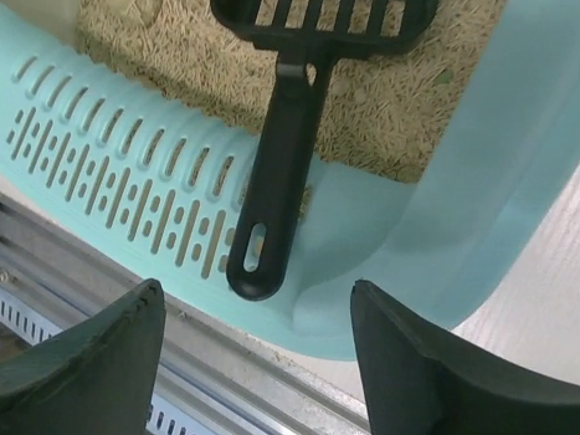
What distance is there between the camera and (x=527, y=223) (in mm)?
164

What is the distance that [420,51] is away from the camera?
0.827 ft

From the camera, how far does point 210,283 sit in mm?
210

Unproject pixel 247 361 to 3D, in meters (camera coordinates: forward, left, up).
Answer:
(0.336, 0.030, -0.101)

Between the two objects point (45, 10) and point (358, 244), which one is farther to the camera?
point (45, 10)

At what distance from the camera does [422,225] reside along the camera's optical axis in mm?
162

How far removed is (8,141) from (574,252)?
0.30 m

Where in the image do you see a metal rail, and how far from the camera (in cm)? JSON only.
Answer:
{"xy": [237, 428], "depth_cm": 34.9}

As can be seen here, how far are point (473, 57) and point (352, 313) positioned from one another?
0.17 meters

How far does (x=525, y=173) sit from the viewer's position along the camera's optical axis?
16.4 centimetres

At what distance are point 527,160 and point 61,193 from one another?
0.684 feet

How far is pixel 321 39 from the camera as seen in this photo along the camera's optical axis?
0.20m

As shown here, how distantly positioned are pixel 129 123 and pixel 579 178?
0.22 metres

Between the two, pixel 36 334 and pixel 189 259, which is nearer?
pixel 189 259

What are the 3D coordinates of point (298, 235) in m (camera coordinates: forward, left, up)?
(0.193, -0.003, -0.007)

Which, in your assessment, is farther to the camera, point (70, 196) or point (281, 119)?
point (70, 196)

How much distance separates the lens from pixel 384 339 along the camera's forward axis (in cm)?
10.4

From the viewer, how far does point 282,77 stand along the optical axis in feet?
0.63

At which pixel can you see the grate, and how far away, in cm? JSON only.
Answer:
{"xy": [113, 167], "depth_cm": 22.8}
